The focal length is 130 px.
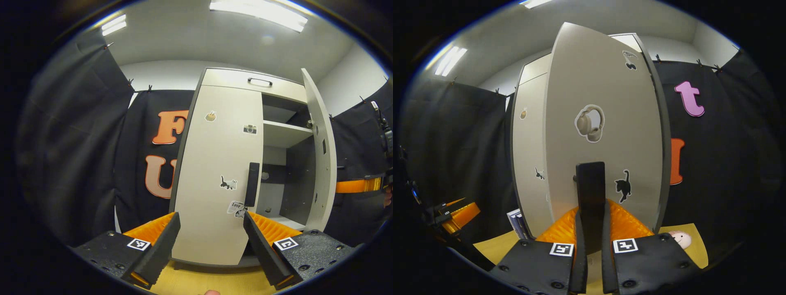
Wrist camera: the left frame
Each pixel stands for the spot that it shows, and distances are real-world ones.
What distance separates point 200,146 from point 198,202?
0.657 ft

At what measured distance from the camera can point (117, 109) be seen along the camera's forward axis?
0.860m

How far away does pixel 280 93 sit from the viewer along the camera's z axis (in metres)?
0.429

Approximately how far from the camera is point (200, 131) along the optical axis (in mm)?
433

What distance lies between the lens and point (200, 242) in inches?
13.09

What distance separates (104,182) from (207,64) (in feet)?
7.572

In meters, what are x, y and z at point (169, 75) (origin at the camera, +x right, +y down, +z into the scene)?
(-0.472, -1.319, 1.798)

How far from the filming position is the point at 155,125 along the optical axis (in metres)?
0.962

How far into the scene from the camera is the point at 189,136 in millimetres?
433

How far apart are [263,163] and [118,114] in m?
1.086

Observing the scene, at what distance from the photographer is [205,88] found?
19.31 inches

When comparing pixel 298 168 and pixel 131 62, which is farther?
pixel 131 62

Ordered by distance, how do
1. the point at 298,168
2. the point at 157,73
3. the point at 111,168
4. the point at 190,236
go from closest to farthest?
the point at 190,236, the point at 298,168, the point at 111,168, the point at 157,73

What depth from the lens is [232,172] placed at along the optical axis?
0.379 metres

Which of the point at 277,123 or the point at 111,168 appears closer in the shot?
the point at 277,123

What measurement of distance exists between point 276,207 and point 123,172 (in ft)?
3.447

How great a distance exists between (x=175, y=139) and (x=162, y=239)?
842 mm

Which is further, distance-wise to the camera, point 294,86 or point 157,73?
point 157,73

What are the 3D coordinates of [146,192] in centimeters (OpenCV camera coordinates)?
(-38.2, 37.0, 86.9)

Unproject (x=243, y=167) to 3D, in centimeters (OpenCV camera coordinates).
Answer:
(14.4, 6.8, 37.7)

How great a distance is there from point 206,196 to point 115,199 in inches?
32.30

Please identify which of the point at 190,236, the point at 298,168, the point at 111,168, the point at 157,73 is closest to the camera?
the point at 190,236

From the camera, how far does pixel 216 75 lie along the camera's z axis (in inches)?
20.11
